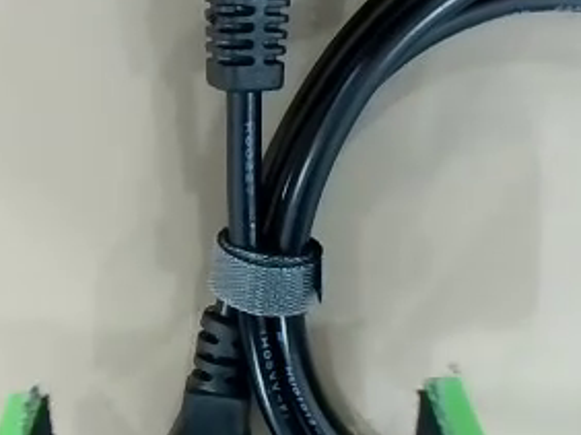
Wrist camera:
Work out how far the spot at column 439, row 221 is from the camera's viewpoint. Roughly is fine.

From where the picture was taken, the spot at column 439, row 221 is about 6 inches away.

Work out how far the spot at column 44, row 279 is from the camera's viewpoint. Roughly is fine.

From where the picture was taken, the spot at column 44, row 279 is about 6 inches away.

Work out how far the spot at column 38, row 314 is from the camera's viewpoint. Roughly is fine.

From where the picture was taken, the spot at column 38, row 314 is about 6 inches away.

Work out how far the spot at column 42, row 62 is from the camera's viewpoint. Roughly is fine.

From where the picture was taken, the spot at column 42, row 62 is about 6 inches away.

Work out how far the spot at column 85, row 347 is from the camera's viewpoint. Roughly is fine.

From where the picture was taken, the spot at column 85, row 347 is about 6 inches away.

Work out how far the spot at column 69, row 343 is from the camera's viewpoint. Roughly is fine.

From where the picture was taken, the spot at column 69, row 343 is about 6 inches away.

